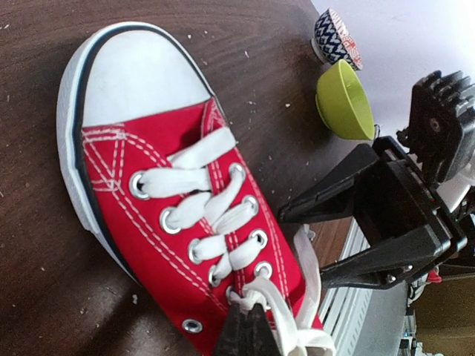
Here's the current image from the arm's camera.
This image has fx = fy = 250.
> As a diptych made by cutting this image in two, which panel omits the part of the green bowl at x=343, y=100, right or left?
left
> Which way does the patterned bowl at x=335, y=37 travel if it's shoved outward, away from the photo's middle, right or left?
right
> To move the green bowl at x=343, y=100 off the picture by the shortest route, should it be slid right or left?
right
